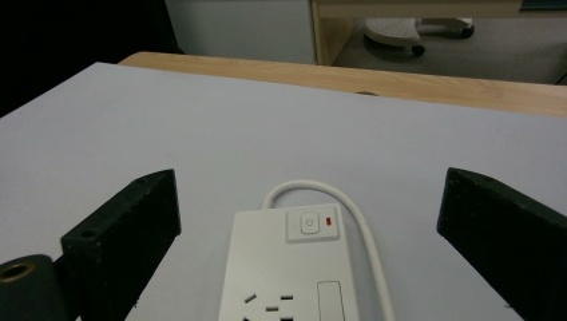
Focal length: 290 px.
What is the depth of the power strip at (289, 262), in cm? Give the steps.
Real size ~ 8.3 cm
Opposite edges: (228, 262), (349, 262)
Size in the image = 349 - 228 = 121 px
Depth = focal length * real size / size in the image = 290 * 8.3 / 121 = 19.9 cm
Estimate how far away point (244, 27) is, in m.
1.487
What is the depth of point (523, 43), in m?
1.535
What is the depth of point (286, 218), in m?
0.220
